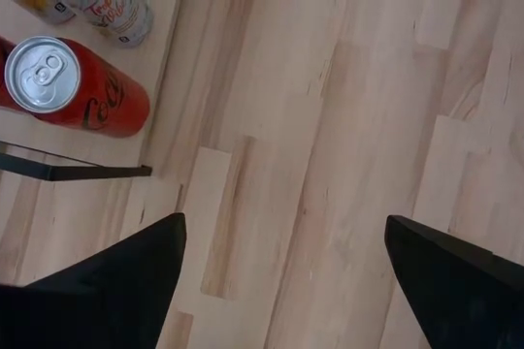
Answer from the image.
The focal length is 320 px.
The horizontal and vertical correction to target the pale can located at (121, 17) is 5.7 in to the left and 3.8 in up.
In the pointing direction, the distance still to close between the jaws and the pale can located at (121, 17) is 8.9 in.
